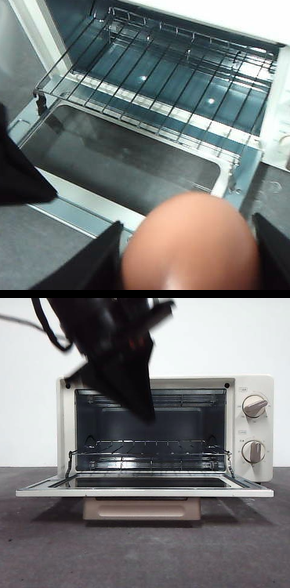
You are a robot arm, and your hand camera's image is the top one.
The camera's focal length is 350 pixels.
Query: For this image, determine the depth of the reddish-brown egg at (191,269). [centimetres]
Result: Approx. 8.2 cm
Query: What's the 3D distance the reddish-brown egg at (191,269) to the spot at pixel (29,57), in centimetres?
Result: Approx. 54.9 cm
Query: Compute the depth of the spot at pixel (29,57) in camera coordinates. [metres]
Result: Approx. 0.571 m
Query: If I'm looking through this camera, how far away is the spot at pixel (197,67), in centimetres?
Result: Approx. 47.5 cm
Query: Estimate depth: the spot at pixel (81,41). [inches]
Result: Approx. 18.5 in
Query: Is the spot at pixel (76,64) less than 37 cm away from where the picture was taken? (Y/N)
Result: N
